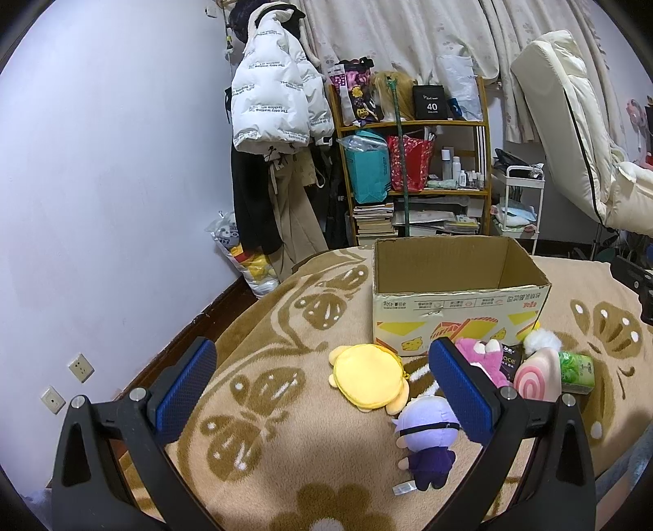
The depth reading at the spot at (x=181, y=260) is 40.0 inches.
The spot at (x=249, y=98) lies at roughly 27.4 inches from the camera.
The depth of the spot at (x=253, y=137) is 28.1 inches.
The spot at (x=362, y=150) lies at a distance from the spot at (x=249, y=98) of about 20.3 inches.
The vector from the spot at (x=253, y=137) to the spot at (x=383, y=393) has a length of 30.7 inches.
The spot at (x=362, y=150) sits 38.8 inches from the camera.
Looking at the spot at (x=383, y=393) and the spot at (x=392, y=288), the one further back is the spot at (x=392, y=288).
